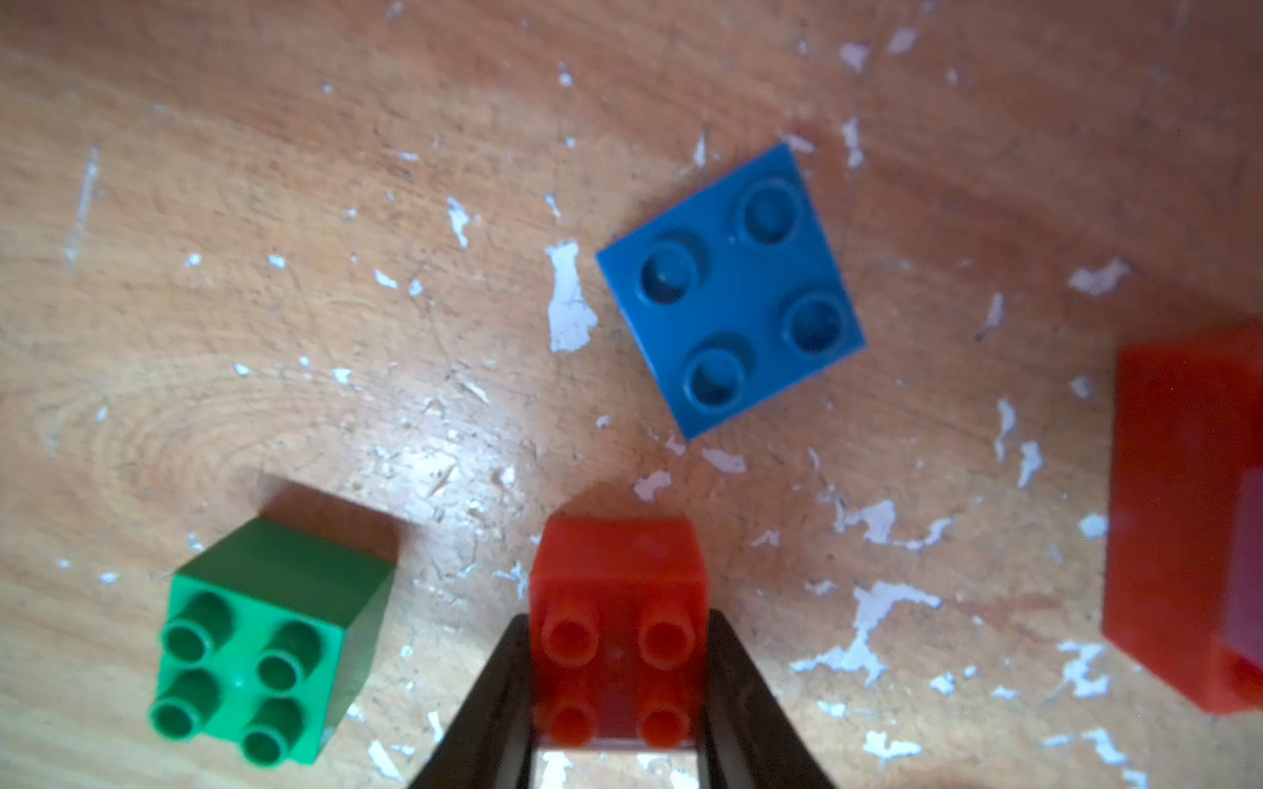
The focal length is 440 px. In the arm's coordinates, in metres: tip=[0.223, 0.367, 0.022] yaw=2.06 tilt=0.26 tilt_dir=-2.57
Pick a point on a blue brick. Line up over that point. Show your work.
Blue brick: pixel (731, 293)
Where the gripper would land: (621, 637)
Offset right in the picture ≈ 0.017 m
Offset up in the picture ≈ 0.068 m
Picture right, in the arm's axes = (cos(yaw), sin(yaw)) = (cos(2.06), sin(2.06)) = (-0.470, 0.883)
Picture up, in the arm's axes = (-sin(yaw), cos(yaw)) = (-0.883, -0.470)
Move = offset right × picture right + offset up × picture up = 0.017 × (-0.470, 0.883) + 0.068 × (-0.883, -0.470) = (-0.068, -0.017) m
Target = tip + move = (0.223, 0.367) + (-0.068, -0.017) = (0.155, 0.350) m
Length of the move = √((-0.068)² + (-0.017)²) = 0.070 m
Lined up to begin with (within 0.02 m)? 0.070 ≥ 0.02, so no
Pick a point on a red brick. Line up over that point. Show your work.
Red brick: pixel (616, 580)
Where the gripper would land: (621, 637)
Offset right in the picture ≈ -0.001 m
Offset up in the picture ≈ 0.023 m
Picture right, in the arm's axes = (cos(yaw), sin(yaw)) = (cos(2.06), sin(2.06)) = (-0.470, 0.883)
Picture up, in the arm's axes = (-sin(yaw), cos(yaw)) = (-0.883, -0.470)
Move = offset right × picture right + offset up × picture up = -0.001 × (-0.470, 0.883) + 0.023 × (-0.883, -0.470) = (-0.020, -0.012) m
Target = tip + move = (0.223, 0.367) + (-0.020, -0.012) = (0.203, 0.355) m
Length of the move = √((-0.020)² + (-0.012)²) = 0.023 m
Lined up to begin with (within 0.02 m)? 0.023 ≥ 0.02, so no
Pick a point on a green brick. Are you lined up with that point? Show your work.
Green brick: pixel (273, 635)
Where the gripper would land: (621, 637)
Offset right in the picture ≈ -0.062 m
Offset up in the picture ≈ 0.011 m
Picture right, in the arm's axes = (cos(yaw), sin(yaw)) = (cos(2.06), sin(2.06)) = (-0.470, 0.883)
Picture up, in the arm's axes = (-sin(yaw), cos(yaw)) = (-0.883, -0.470)
Move = offset right × picture right + offset up × picture up = -0.062 × (-0.470, 0.883) + 0.011 × (-0.883, -0.470) = (0.019, -0.060) m
Target = tip + move = (0.223, 0.367) + (0.019, -0.060) = (0.242, 0.307) m
Length of the move = √(0.019² + (-0.060)²) = 0.063 m
Lined up (within 0.02 m)? 0.063 ≥ 0.02, so no
